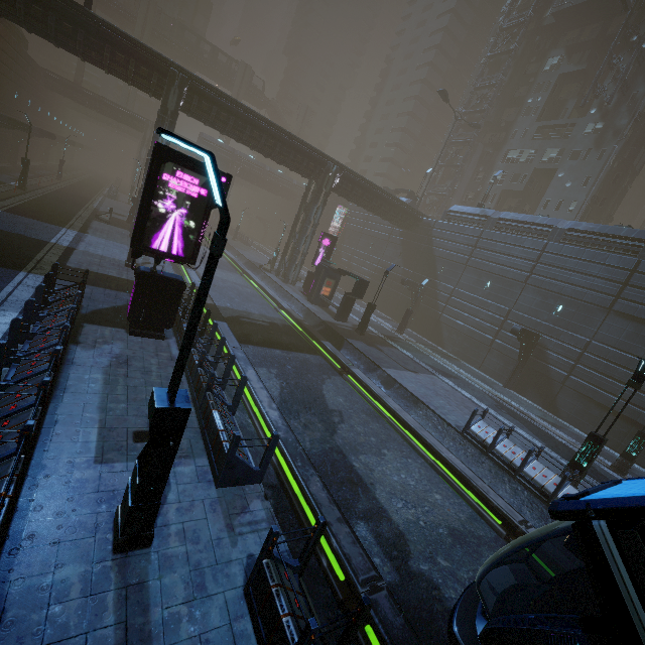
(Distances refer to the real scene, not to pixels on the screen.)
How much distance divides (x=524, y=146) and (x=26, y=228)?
54.0 meters

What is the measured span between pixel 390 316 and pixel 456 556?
3124cm

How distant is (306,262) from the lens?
56844 mm

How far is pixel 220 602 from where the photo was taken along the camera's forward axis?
15.3 ft

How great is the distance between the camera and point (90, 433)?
6.51 meters

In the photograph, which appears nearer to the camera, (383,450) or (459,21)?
(383,450)

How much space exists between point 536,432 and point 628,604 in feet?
60.4

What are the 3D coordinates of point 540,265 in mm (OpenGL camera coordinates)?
(17665, 4610, -26109)

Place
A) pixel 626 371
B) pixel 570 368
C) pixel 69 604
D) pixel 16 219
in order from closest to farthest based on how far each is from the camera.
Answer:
pixel 69 604
pixel 16 219
pixel 626 371
pixel 570 368

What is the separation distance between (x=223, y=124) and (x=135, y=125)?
35.4m

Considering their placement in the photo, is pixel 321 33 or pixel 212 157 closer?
pixel 212 157

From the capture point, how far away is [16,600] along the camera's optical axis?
3.87 m

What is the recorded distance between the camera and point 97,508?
5215mm

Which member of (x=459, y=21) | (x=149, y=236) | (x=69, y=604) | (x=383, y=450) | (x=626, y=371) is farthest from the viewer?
(x=459, y=21)

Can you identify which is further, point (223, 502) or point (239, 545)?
point (223, 502)

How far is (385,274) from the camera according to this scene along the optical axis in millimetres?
22875

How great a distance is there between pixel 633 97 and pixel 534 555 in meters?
49.0

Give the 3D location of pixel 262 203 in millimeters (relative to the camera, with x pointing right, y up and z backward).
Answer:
(-14840, 29556, -79812)

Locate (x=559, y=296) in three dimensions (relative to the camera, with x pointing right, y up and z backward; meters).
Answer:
(18.25, 1.98, -24.80)

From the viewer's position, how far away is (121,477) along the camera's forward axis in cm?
589

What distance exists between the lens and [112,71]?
2108 cm

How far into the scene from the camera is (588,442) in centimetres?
1248

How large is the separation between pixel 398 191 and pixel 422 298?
65.8ft
